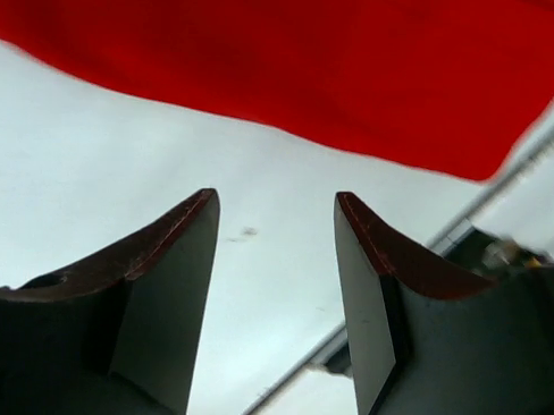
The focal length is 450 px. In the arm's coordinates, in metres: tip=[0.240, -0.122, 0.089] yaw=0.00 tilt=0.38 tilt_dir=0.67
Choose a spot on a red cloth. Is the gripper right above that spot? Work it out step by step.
Red cloth: at (394, 15)
Going straight down, the gripper lands at: (233, 94)
Offset right in the picture ≈ 0.075 m
Offset up in the picture ≈ 0.031 m
Picture right, in the arm's axes = (cos(yaw), sin(yaw)) = (cos(0.00), sin(0.00)) = (1.000, 0.000)
Picture up, in the arm's axes = (-sin(yaw), cos(yaw)) = (0.000, 1.000)
Move = offset right × picture right + offset up × picture up = 0.075 × (1.000, 0.000) + 0.031 × (0.000, 1.000) = (0.075, 0.031) m
Target = tip + move = (0.240, -0.122) + (0.075, 0.031) = (0.315, -0.091) m
Length of the move = √(0.075² + 0.031²) = 0.081 m
Lined up (within 0.02 m)? 0.081 ≥ 0.02, so no
